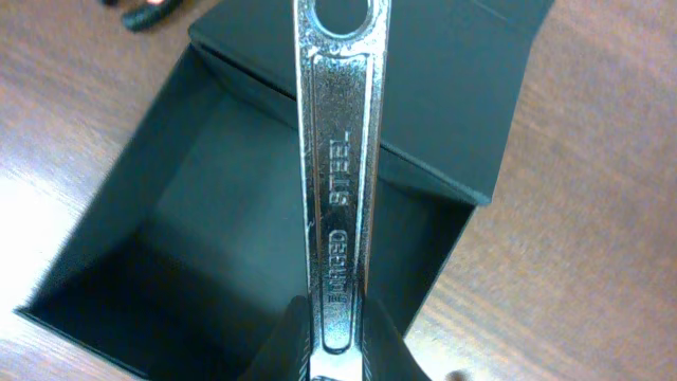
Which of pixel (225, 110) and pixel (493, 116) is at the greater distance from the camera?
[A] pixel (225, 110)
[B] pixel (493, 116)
A
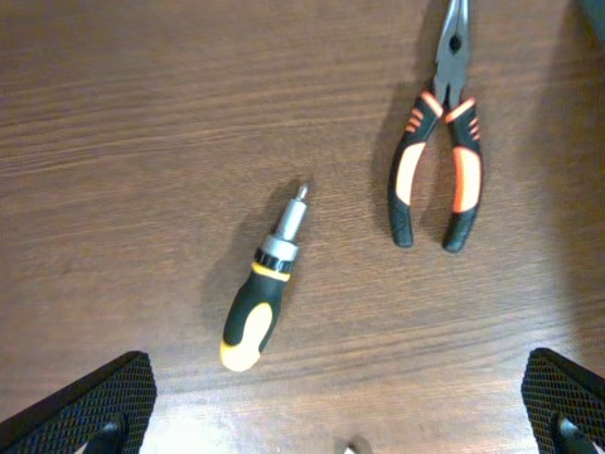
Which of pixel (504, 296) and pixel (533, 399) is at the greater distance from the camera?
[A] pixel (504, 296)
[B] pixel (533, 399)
A
